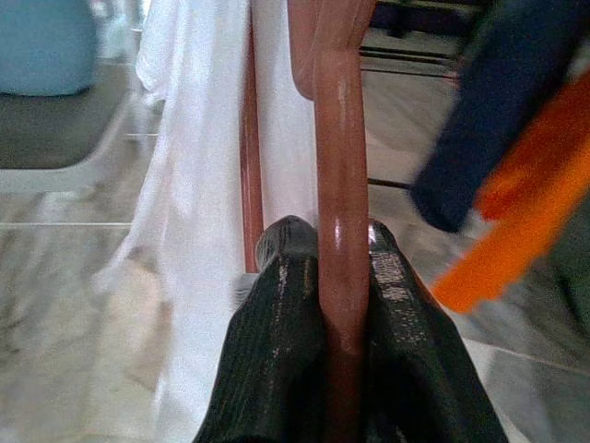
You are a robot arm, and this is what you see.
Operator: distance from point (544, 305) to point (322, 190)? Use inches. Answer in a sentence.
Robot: The actual distance between point (544, 305) and point (322, 190) is close to 39.9 in.
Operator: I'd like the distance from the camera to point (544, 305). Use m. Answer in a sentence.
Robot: The distance between the lens and point (544, 305) is 0.869 m.
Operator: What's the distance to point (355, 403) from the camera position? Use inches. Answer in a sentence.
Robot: Point (355, 403) appears at a camera distance of 2.5 in.
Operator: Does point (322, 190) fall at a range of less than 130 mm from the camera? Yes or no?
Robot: Yes
